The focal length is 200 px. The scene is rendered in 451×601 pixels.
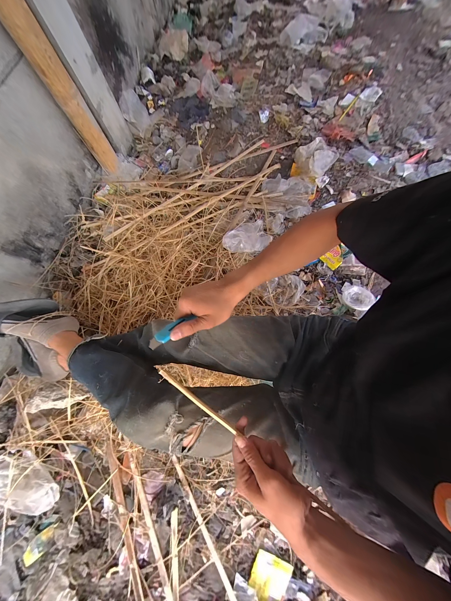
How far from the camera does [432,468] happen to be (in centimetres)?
22.0

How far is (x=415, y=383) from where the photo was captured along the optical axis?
243 millimetres

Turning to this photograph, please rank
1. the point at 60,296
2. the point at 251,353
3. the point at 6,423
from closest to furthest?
the point at 251,353
the point at 6,423
the point at 60,296

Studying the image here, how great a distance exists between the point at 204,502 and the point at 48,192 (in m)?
1.271

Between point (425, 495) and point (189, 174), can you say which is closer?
point (425, 495)

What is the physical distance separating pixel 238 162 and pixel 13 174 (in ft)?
2.886

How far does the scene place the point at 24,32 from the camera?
1.949 feet

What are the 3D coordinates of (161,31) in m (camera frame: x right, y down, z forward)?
(-0.397, -1.674, 1.240)

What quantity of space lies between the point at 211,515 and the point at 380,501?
54.5 cm

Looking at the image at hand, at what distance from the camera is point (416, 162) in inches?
34.54

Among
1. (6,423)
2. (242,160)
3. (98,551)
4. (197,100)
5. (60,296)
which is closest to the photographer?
(98,551)

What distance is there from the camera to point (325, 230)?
0.382 m

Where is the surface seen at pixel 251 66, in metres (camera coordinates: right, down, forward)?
(0.143, -1.284, 1.093)

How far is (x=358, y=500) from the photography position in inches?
13.74

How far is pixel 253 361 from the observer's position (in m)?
0.494

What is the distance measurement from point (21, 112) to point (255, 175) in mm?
875

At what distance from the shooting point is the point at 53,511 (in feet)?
2.131

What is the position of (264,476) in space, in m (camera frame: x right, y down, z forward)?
(0.052, 0.239, 0.270)

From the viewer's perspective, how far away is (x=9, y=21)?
1.871 ft

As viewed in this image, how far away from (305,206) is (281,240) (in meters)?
0.652

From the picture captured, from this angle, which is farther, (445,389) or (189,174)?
(189,174)

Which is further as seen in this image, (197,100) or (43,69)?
(197,100)

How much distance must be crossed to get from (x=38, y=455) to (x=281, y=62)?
2.138 metres
